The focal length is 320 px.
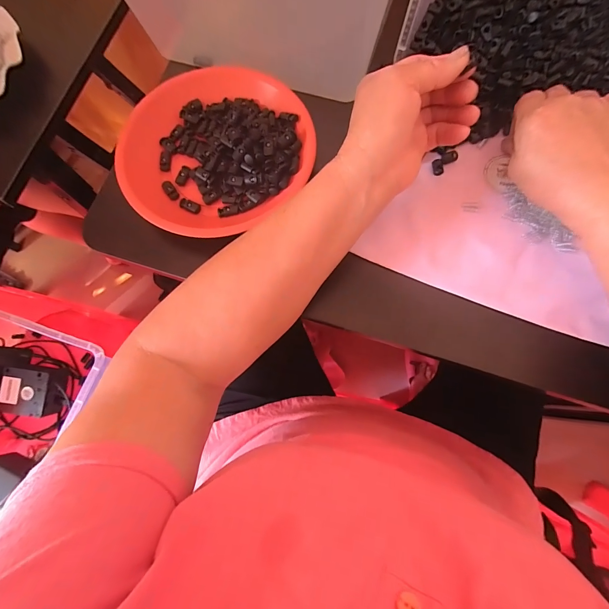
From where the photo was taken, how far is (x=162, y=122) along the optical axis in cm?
34.2

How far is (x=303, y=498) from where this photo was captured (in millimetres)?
190

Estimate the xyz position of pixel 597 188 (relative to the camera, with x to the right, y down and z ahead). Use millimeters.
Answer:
(215, -86, 238)

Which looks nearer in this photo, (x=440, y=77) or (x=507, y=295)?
(x=440, y=77)

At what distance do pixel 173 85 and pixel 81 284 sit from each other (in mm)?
1042

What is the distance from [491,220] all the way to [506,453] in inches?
14.22

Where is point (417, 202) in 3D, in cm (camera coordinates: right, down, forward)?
(11.4, -10.2, 32.5)

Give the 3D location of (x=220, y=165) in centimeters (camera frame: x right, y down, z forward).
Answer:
(-8.5, -14.0, 32.6)

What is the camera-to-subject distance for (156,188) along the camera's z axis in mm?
332

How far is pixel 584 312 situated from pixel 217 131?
1.306 feet

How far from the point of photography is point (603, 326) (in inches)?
11.18

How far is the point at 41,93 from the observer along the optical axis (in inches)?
15.60

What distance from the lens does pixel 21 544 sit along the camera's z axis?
0.144 m

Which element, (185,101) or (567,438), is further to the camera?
(567,438)

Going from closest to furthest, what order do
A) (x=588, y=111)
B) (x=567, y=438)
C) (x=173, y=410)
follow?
(x=173, y=410) → (x=588, y=111) → (x=567, y=438)

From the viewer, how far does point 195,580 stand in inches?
5.82

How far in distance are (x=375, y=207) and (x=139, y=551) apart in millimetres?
259

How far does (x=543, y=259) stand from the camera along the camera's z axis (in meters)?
0.309

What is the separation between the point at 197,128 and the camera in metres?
0.348

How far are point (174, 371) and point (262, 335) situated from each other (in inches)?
2.85

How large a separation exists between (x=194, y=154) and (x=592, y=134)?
34.8 cm

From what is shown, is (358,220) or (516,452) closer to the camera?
(358,220)

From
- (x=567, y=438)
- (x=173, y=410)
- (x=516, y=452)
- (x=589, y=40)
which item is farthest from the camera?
(x=567, y=438)
